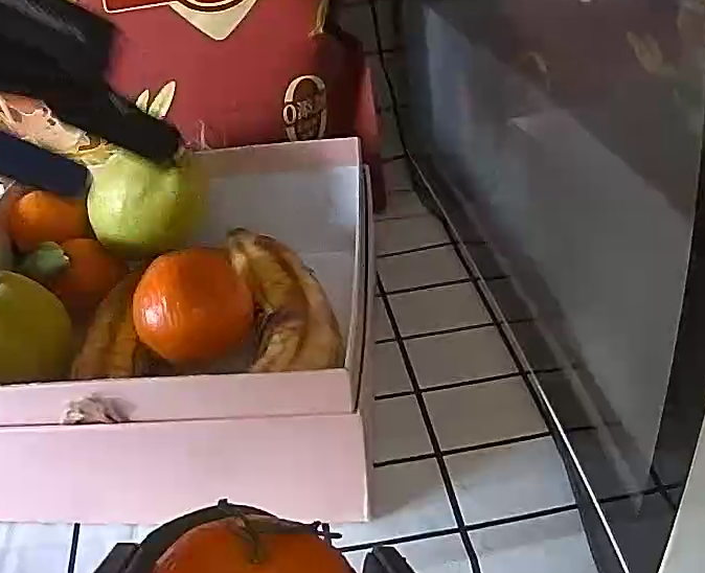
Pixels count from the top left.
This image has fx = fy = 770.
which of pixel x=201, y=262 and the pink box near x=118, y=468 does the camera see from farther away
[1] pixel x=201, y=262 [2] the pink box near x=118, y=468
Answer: [1] pixel x=201, y=262
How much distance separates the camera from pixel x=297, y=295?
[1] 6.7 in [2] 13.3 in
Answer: [2] 13.3 in
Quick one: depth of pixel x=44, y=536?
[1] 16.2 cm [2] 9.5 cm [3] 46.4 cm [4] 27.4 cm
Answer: [4] 27.4 cm
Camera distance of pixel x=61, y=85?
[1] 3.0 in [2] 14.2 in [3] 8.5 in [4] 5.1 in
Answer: [3] 8.5 in
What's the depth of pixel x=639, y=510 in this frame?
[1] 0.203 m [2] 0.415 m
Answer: [1] 0.203 m
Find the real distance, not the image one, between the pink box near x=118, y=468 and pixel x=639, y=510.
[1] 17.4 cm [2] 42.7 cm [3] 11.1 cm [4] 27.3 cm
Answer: [1] 17.4 cm
